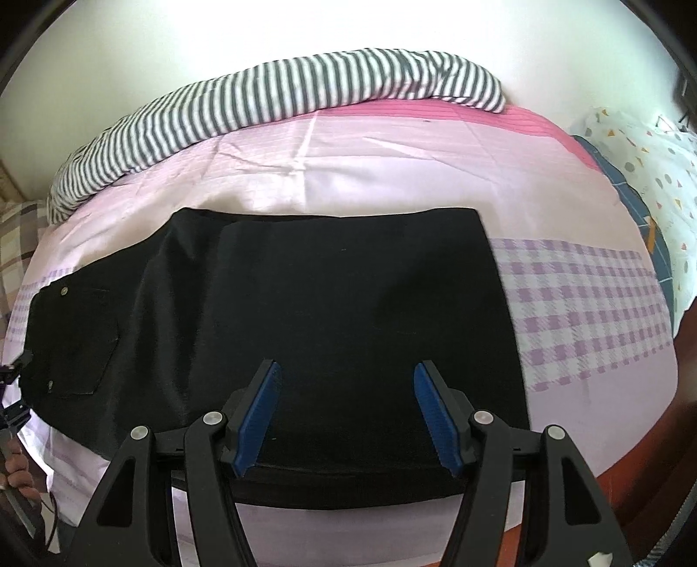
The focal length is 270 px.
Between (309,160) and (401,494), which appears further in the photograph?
(309,160)

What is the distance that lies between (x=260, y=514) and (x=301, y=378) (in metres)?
0.102

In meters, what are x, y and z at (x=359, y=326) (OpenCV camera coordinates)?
(0.008, 0.021, 0.177)

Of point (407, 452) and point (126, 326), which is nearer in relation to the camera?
point (407, 452)

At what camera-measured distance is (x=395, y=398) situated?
0.506 ft

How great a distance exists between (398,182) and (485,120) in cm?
25.4

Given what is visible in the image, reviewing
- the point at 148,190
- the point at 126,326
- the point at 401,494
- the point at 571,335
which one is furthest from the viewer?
the point at 148,190

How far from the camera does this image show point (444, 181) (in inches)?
9.88

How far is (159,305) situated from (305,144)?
10.02 inches

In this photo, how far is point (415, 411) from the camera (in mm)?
149

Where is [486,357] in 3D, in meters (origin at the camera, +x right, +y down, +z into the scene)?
(0.094, 0.042, 0.160)

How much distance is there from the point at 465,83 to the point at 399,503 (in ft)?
1.718

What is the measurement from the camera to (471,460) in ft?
0.192

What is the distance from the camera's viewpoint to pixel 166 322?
0.625 feet

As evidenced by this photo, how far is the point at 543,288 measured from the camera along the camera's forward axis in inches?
7.31

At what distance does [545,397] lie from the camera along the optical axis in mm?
145

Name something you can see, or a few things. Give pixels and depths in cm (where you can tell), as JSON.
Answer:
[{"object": "striped blanket", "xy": [270, 105], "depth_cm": 31.7}, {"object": "bed", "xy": [392, 166], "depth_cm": 26.6}, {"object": "sheet", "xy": [584, 305]}]

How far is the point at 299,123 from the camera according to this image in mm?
335
